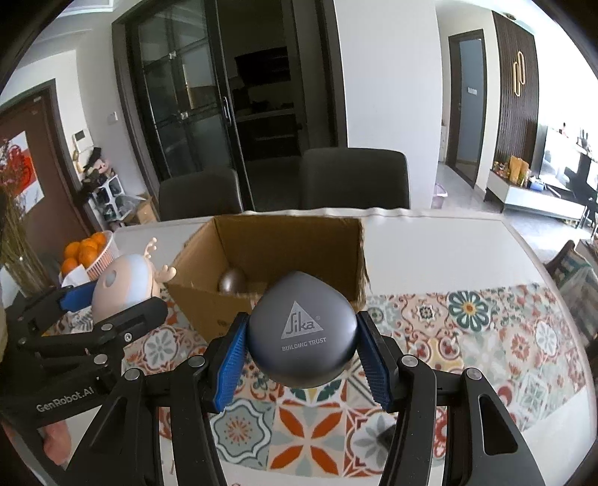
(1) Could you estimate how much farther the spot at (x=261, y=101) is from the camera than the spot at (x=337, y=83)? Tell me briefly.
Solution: Around 170.0 centimetres deeper.
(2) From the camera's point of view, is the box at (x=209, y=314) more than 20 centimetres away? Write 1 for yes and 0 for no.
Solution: 1
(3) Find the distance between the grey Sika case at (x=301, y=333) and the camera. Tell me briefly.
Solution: 9.5 centimetres, roughly.
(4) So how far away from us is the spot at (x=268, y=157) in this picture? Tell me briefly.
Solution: Looks like 319.1 centimetres.
